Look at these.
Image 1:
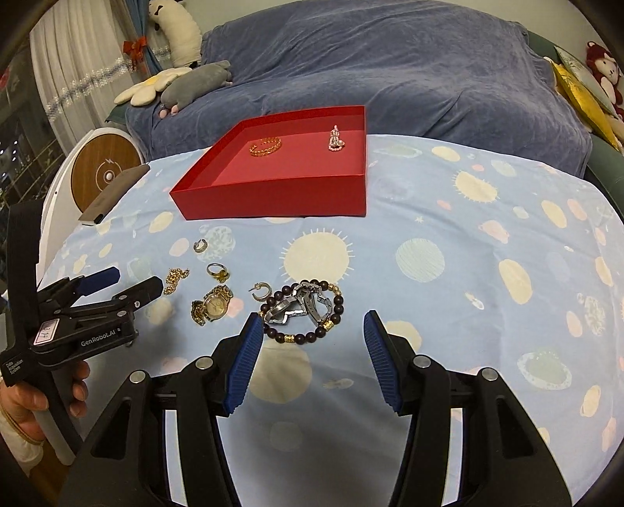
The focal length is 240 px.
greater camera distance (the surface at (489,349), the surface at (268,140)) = the surface at (268,140)
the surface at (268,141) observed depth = 16.2 inches
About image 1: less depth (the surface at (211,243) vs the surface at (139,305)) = the surface at (139,305)
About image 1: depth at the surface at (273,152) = 14.9 inches
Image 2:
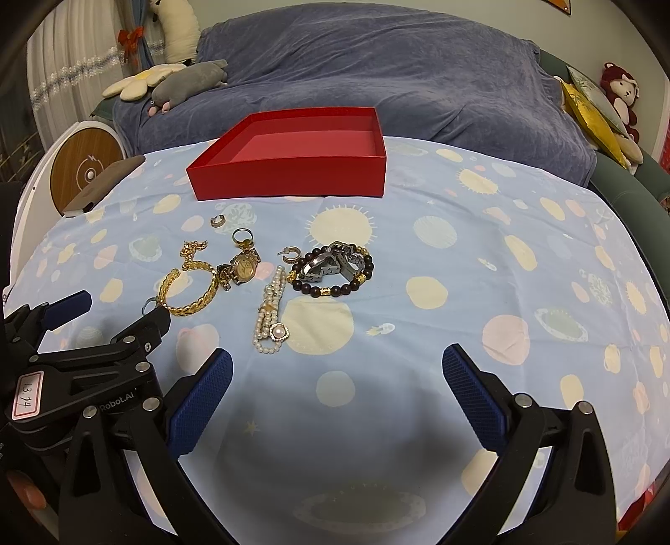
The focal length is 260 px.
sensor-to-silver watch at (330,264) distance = 8.5 inches
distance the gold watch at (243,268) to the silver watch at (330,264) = 2.9 inches
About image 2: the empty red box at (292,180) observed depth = 10.7 inches
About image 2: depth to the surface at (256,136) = 17.4 inches
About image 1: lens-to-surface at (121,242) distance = 11.9 inches
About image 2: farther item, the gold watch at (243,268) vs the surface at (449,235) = the surface at (449,235)
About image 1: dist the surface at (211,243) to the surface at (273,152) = 8.1 inches
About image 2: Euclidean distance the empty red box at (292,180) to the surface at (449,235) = 7.0 inches
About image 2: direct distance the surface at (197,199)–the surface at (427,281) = 11.4 inches
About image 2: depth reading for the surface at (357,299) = 7.7 inches
